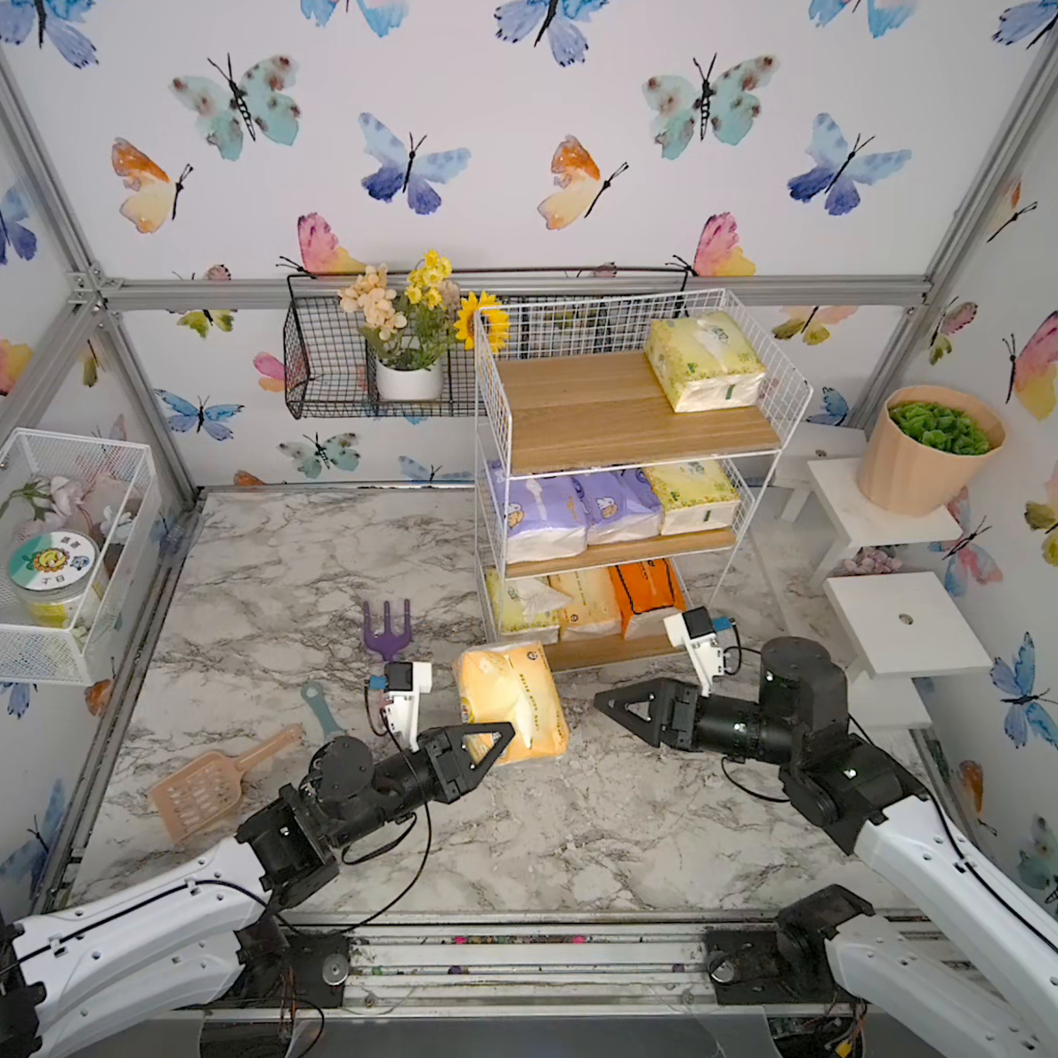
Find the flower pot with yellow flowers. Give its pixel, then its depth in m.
(405, 325), 0.867 m
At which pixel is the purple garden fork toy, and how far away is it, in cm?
(388, 643), 102.9 cm
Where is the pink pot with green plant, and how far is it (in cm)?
(926, 442), 79.3 cm
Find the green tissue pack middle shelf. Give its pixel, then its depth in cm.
(704, 496), 80.1 cm
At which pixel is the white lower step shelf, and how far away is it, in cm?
(900, 625), 86.3 cm
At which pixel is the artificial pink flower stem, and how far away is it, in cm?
(53, 501), 76.5 cm
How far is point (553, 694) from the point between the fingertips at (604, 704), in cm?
5.8
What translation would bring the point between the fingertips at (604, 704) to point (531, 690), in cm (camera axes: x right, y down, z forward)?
-8.0, -1.8, -1.6
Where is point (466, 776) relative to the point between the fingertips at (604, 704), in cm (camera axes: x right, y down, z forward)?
-14.8, 5.6, -6.7
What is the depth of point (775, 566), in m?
1.11
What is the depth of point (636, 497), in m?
0.81
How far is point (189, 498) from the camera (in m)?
1.25
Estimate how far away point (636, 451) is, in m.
0.69
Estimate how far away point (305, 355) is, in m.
1.01
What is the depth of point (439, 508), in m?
1.21
